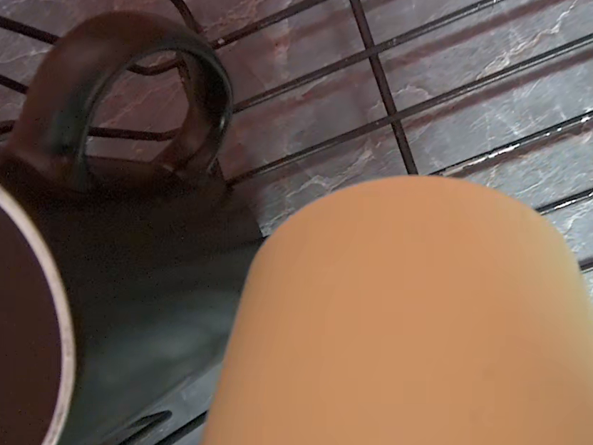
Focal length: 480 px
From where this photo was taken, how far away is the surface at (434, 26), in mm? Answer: 181 millimetres
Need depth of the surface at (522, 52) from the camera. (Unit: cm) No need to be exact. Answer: 19 centimetres
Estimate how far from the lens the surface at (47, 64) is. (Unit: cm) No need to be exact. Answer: 13 centimetres
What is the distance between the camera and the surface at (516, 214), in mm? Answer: 85 millimetres
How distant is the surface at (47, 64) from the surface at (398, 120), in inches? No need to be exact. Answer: 5 inches
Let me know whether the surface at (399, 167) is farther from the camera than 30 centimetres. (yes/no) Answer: No
